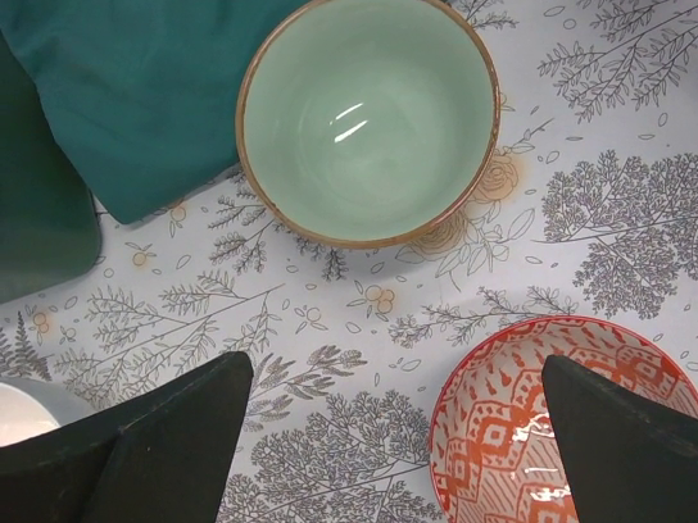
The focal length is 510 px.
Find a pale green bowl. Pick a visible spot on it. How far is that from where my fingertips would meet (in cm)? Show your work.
Where the fingertips would meet: pixel (395, 365), depth ≈ 14.9 cm
Pale green bowl: pixel (368, 101), depth ≈ 25.7 cm
Forward = object depth - fingertip depth = 25.7 - 14.9 = 10.8 cm
Right of the fingertips ≈ -1.5 cm
Down from the fingertips ≈ -12.2 cm
Total distance = √(forward² + right² + down²) = √(10.8² + (-1.5)² + (-12.2)²) = 16.4 cm
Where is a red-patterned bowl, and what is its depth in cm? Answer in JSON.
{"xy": [501, 485], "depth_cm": 25.2}
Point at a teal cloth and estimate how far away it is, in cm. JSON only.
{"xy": [137, 72], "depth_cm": 26.5}
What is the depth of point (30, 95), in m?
0.28
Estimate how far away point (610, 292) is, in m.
0.26
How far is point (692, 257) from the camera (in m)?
0.26
